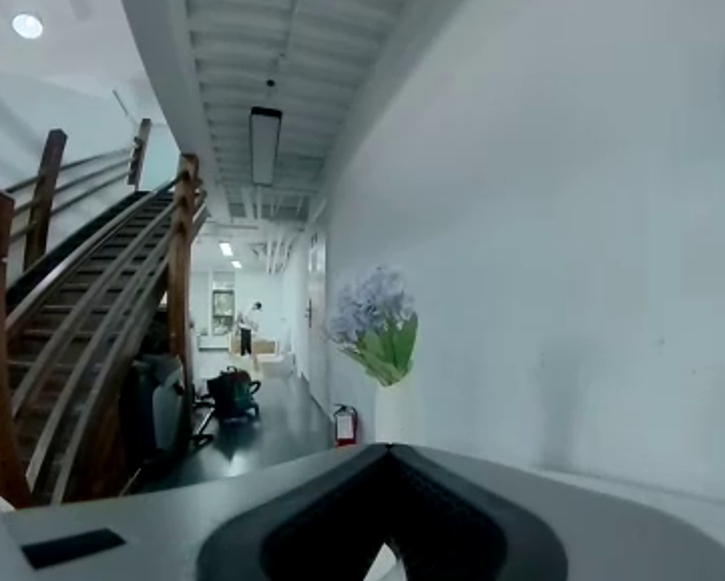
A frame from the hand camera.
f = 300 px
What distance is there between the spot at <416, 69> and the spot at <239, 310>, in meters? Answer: 3.622m or so.
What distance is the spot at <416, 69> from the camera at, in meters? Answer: Somewhere near 1.074m.
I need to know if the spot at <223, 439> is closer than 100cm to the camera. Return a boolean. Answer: False
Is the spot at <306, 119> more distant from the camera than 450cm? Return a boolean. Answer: False
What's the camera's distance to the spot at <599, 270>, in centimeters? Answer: 43.8cm, roughly.
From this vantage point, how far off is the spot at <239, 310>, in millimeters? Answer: The camera is 3956mm from the spot at <239, 310>.
